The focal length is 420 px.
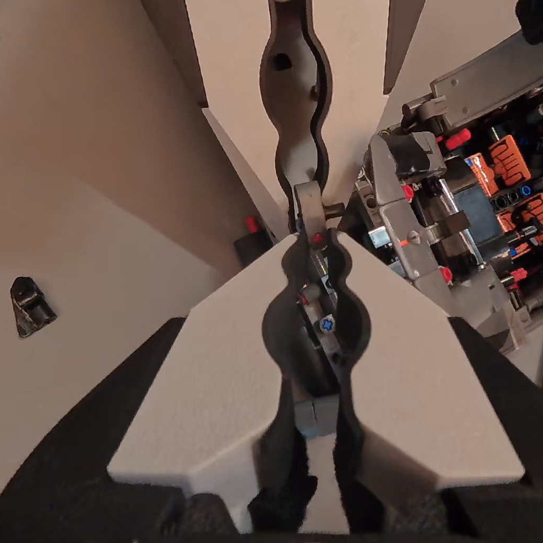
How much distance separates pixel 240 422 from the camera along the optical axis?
0.235ft

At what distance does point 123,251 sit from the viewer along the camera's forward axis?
7.60 inches

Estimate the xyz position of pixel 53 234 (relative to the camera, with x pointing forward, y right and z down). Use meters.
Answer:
(0.189, -0.090, -0.015)

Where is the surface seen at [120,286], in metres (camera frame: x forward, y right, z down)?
(0.190, -0.063, 0.007)

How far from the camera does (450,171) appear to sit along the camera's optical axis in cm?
17.8

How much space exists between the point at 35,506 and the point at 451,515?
5.8 centimetres

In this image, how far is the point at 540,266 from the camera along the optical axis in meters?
0.189

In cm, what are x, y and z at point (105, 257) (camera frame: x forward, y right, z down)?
(19.1, -7.0, -0.6)

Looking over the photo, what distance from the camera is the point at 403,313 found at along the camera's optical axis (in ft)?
0.306

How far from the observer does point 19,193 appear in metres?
0.190

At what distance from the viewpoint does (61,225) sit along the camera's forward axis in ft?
0.625

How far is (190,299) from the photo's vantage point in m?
0.194

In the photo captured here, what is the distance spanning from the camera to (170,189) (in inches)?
7.92
